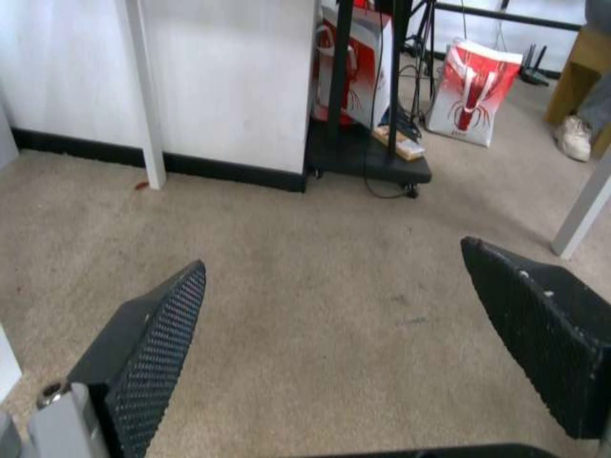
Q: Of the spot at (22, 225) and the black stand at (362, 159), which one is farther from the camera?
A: Seen from the camera, of the black stand at (362, 159) and the spot at (22, 225) the further one is the black stand at (362, 159).
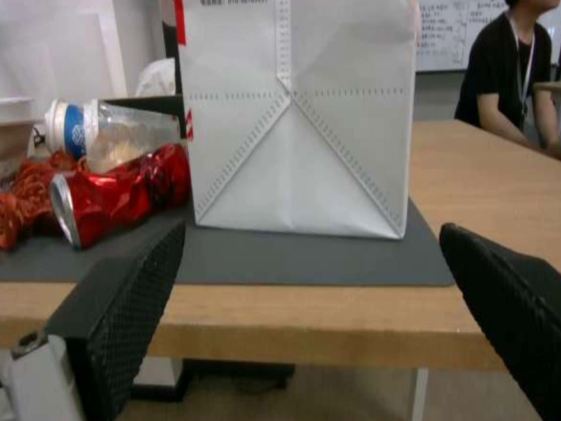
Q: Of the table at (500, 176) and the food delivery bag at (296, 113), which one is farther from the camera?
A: Seen from the camera, of the food delivery bag at (296, 113) and the table at (500, 176) the further one is the table.
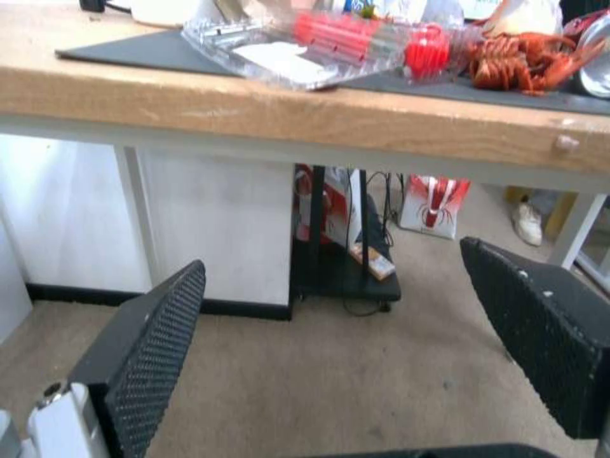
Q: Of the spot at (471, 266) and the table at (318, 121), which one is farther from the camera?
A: Seen from the camera, of the table at (318, 121) and the spot at (471, 266) the further one is the table at (318, 121).
